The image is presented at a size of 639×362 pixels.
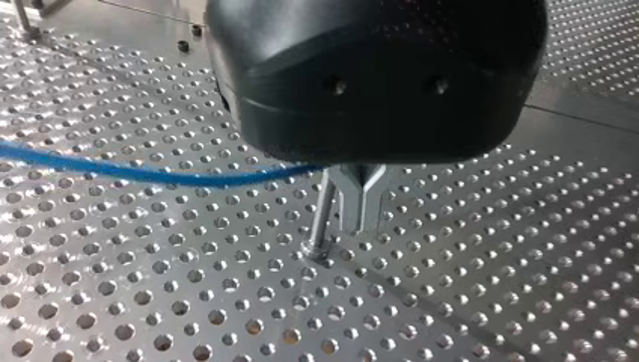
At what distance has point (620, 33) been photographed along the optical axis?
1.872 feet

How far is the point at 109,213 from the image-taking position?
274 mm

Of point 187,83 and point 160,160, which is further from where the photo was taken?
point 187,83

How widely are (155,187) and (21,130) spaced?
106mm

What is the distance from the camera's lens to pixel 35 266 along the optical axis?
0.25 meters

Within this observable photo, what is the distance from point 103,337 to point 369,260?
149 mm

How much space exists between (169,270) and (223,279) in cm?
3.0

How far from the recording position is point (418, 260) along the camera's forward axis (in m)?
0.28

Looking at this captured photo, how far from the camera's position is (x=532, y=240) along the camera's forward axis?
0.31 m

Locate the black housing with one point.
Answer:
[377,77]

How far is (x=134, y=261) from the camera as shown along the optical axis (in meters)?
0.26

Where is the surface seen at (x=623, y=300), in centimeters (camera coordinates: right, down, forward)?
(18.5, 6.8, 28.3)

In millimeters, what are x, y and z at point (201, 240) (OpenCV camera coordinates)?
(-72, 29, 270)

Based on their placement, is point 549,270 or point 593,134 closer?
point 549,270

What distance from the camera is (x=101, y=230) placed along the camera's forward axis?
26.6 centimetres

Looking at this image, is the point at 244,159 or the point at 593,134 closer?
the point at 244,159

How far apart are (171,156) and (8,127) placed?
0.11 meters

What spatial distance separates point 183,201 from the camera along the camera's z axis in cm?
29.3
